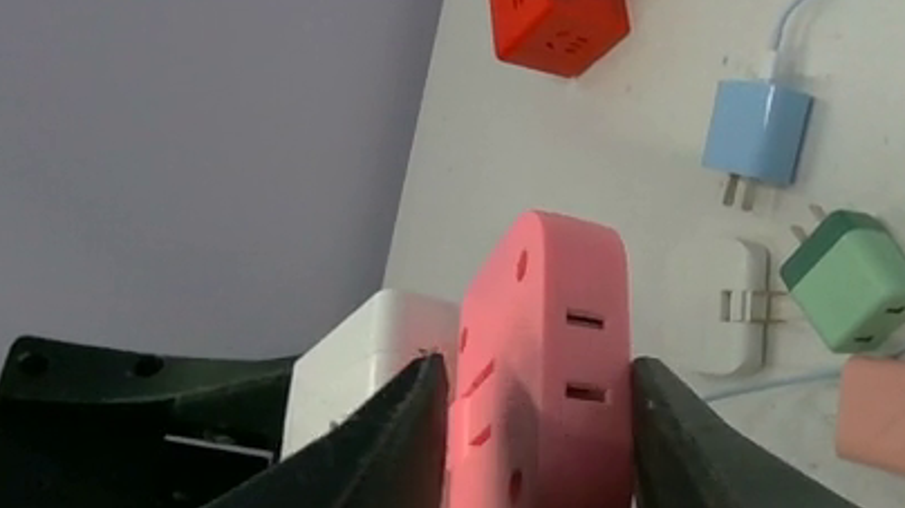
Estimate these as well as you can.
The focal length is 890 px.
Question: is the teal plug at <852, 280> less than 11 cm across
Answer: yes

Question: Considering the location of the pink plug at <538, 430>, what displacement along the camera's left/right, up/down and forward/back would the teal plug at <852, 280> need to reach it? I need it in cm.
Answer: left: 11.9 cm, down: 2.1 cm, back: 20.4 cm

